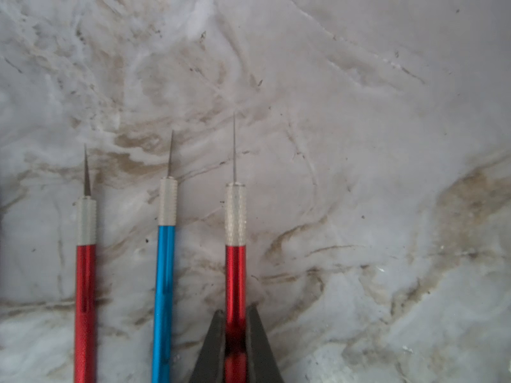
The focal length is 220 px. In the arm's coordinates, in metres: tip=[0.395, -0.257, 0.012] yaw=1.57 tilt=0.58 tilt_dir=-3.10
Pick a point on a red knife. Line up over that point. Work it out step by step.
Red knife: at (235, 271)
Spot straight below the gripper: (231, 320)
Offset right in the image: about 0.002 m
Offset up in the image: about 0.021 m
Image right, in the arm's axes = (cos(yaw), sin(yaw)) = (cos(1.57), sin(1.57)) = (0.001, 1.000)
Image up, in the arm's axes = (-sin(yaw), cos(yaw)) = (-1.000, 0.001)
Move = offset right * image right + offset up * image up = 0.002 * (0.001, 1.000) + 0.021 * (-1.000, 0.001) = (-0.021, 0.002) m
Goal = tip + move = (0.395, -0.257) + (-0.021, 0.002) = (0.374, -0.255) m
Length of the move = sqrt((-0.021)^2 + 0.002^2) = 0.021 m
Lined up already (within 0.02 m)? 0.021 >= 0.02, so no
